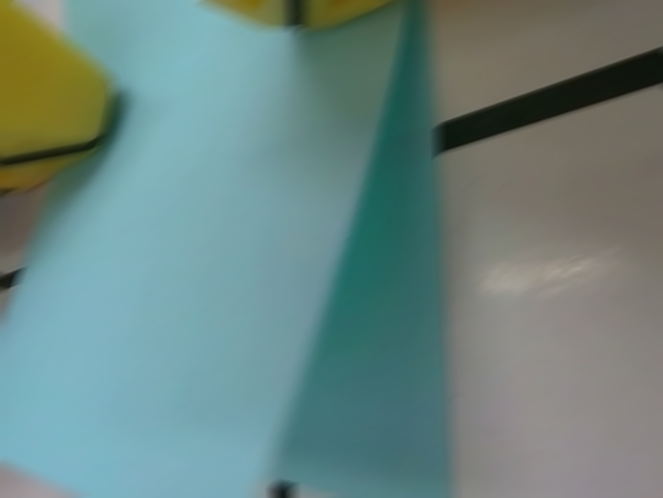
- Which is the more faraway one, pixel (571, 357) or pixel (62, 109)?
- Pixel (62, 109), by depth.
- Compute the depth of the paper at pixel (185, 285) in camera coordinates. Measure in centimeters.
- Around 10.5 centimeters.
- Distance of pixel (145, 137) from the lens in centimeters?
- Depth: 11.5 centimeters.
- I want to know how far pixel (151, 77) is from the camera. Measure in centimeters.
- I'd estimate 11.5 centimeters.
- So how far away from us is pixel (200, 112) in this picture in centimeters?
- About 10.6 centimeters.
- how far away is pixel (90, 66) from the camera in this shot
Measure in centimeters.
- Estimated at 11.3 centimeters.
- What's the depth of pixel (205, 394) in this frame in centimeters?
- 10.0 centimeters, roughly.
